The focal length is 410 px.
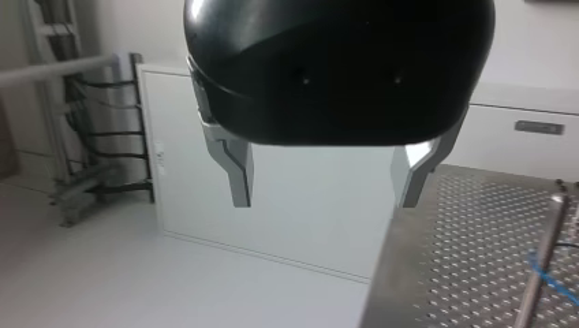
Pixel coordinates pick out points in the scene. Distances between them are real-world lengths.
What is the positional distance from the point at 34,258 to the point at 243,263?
0.810 meters

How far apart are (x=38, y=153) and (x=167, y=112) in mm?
1167

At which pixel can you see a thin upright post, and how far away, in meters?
(545,242), 0.308 meters

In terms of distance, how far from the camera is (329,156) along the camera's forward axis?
1375 millimetres

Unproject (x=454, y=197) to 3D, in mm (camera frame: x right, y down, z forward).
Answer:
(252, 32, 656)

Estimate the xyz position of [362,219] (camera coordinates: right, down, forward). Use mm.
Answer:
(236, 147, 1434)

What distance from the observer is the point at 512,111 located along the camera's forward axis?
3.694ft

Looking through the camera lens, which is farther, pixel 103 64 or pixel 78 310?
pixel 103 64

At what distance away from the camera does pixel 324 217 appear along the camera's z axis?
1488 millimetres

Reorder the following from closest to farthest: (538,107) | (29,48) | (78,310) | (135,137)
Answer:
1. (538,107)
2. (78,310)
3. (29,48)
4. (135,137)

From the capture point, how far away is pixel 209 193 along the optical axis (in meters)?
1.624

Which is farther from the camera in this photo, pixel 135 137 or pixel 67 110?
pixel 135 137

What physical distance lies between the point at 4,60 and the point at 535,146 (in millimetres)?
2285

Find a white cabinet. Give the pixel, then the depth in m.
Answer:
(307,233), 1.540 m

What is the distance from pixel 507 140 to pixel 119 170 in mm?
1667

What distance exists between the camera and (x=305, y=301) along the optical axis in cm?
144.4

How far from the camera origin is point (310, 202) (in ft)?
4.850

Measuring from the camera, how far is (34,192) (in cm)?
213.7

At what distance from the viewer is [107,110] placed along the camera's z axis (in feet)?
6.167
